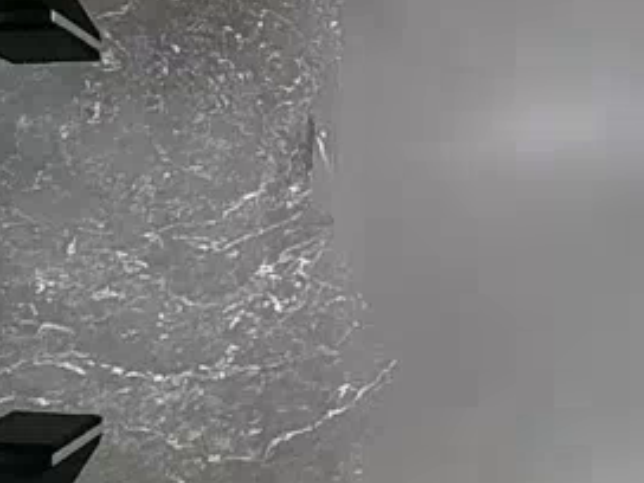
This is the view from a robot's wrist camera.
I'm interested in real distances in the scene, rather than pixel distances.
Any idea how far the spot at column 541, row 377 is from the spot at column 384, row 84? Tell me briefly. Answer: Roughly 20.1 centimeters in a straight line.
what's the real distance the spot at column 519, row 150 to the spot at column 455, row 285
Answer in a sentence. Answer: I get 10.8 centimeters.
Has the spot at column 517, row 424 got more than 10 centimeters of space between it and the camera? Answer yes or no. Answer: yes
